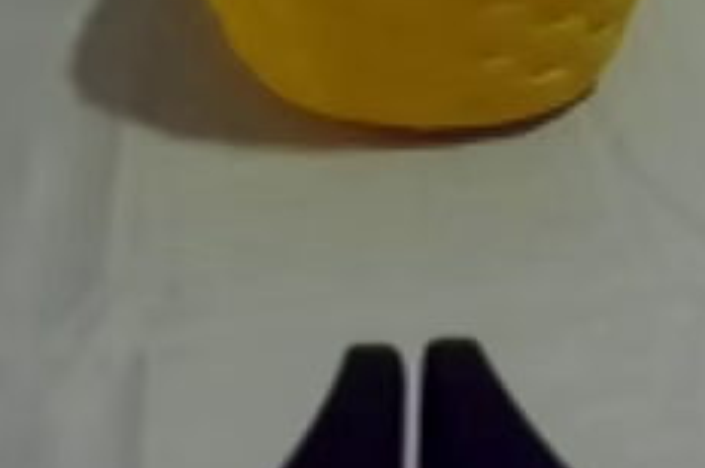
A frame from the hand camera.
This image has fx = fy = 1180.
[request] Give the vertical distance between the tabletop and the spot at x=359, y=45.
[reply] Roughly 4.6 centimeters
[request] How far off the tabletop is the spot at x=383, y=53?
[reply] Roughly 4.2 centimeters
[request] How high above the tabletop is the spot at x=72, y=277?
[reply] Roughly 0.0 centimeters
